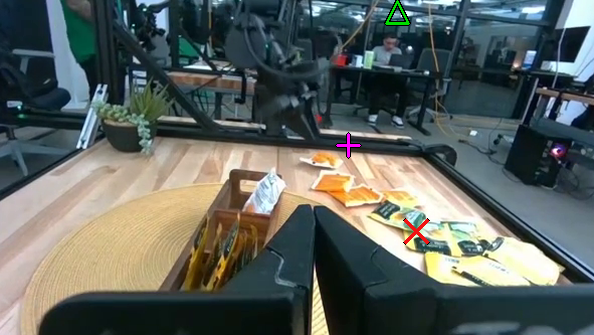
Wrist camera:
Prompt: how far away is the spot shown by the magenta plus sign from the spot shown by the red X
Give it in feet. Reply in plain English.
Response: A straight line from the spot shown by the red X to the spot shown by the magenta plus sign would be 1.2 ft long.

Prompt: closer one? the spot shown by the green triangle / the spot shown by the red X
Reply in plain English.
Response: Of the spot shown by the green triangle and the spot shown by the red X, the shallower in depth is the spot shown by the red X.

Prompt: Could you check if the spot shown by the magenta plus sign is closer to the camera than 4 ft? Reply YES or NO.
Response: YES

